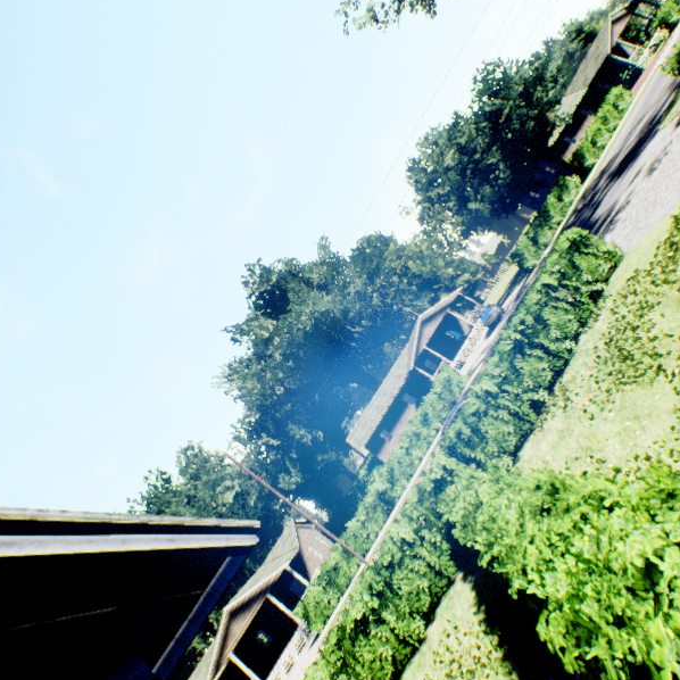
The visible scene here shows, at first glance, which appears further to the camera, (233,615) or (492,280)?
(492,280)

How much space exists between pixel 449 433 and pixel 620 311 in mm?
5685

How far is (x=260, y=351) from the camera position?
68081mm

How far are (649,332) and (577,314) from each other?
4.52 m

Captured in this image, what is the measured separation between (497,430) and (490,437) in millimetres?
320

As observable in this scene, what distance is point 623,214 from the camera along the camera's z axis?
1557 cm

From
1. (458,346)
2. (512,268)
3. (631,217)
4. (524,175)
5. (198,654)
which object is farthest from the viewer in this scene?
(198,654)

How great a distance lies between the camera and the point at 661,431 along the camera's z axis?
19.6 ft

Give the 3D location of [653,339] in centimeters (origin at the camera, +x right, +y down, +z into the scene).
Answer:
(628, -1, 737)

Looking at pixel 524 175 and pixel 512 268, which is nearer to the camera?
pixel 524 175

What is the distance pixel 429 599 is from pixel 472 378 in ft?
62.9

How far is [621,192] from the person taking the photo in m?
18.3

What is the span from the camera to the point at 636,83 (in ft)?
136

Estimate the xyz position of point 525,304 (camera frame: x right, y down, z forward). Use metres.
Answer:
(6.25, -1.20, 12.30)

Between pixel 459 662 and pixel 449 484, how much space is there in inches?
162

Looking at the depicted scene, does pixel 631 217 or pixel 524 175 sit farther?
pixel 524 175

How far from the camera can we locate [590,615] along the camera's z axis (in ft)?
8.08

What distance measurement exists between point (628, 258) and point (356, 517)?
22.5 meters

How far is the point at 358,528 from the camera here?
26260 millimetres

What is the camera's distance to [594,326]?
1106 centimetres

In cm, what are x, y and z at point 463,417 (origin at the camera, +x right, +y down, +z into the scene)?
(383, 242, 1135)

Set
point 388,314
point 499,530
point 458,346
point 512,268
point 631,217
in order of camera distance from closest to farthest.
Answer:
point 499,530 → point 631,217 → point 458,346 → point 512,268 → point 388,314

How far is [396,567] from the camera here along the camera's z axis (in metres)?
10.4
